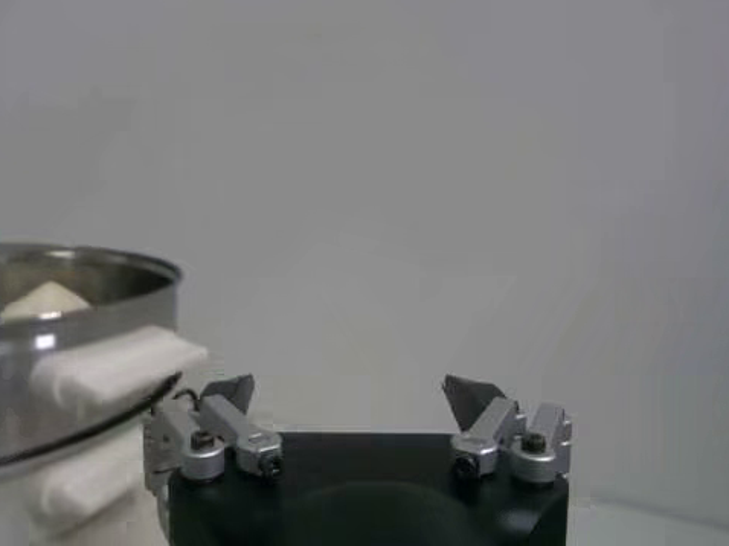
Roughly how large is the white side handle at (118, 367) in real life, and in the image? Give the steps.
Physical size ≈ 8.5 cm
Edges: (40, 394), (192, 343)
Size in pixels = √((192 − 40)² + (394 − 343)²) = 160 px
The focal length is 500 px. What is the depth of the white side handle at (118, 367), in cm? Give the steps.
Distance from the camera = focal length × physical size ÷ size in pixels = 500 × 8.5 ÷ 160 = 26.6 cm
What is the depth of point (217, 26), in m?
0.602
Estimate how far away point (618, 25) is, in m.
0.450
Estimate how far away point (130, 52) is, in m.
0.649
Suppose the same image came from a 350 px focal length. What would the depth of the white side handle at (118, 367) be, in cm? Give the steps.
Distance from the camera = focal length × physical size ÷ size in pixels = 350 × 8.5 ÷ 160 = 18.6 cm
